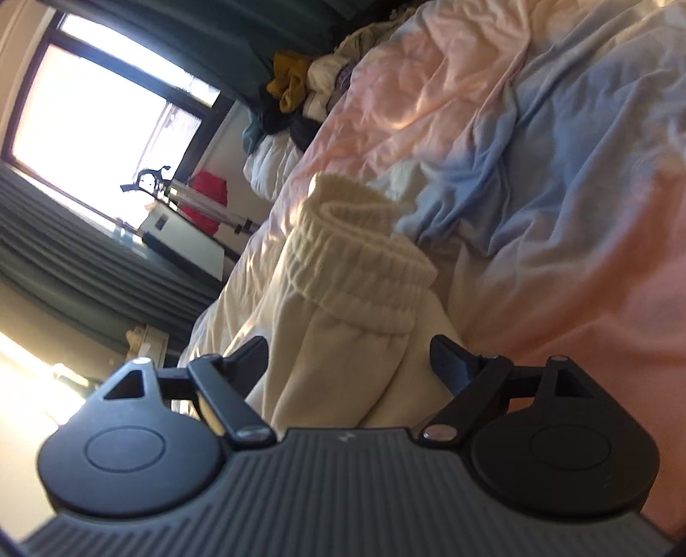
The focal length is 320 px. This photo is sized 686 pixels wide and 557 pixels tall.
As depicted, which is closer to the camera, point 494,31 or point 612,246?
point 612,246

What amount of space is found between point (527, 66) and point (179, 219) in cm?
126.3

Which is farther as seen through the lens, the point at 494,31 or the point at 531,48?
the point at 494,31

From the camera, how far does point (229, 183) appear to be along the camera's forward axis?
5.094ft

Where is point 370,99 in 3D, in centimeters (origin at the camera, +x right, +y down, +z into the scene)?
(3.2, -25.8, 43.6)

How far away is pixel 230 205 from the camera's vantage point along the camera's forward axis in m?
1.581

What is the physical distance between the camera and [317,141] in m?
0.512

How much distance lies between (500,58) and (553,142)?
15.1 centimetres

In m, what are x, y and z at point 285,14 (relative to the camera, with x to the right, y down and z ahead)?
(-0.308, -1.226, 1.150)

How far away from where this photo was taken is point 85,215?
1369mm

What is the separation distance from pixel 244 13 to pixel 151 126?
82.5 centimetres

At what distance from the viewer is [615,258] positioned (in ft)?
0.439

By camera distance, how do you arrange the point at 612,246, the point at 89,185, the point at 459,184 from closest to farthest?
the point at 612,246 < the point at 459,184 < the point at 89,185

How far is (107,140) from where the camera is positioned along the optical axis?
136.6 centimetres

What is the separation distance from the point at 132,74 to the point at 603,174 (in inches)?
79.02

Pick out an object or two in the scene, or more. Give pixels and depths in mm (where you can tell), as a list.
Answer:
- bright window (99, 116)
- bedding (558, 172): 194 mm

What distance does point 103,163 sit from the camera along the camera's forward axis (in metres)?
1.418

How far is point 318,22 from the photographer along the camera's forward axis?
3.991 ft
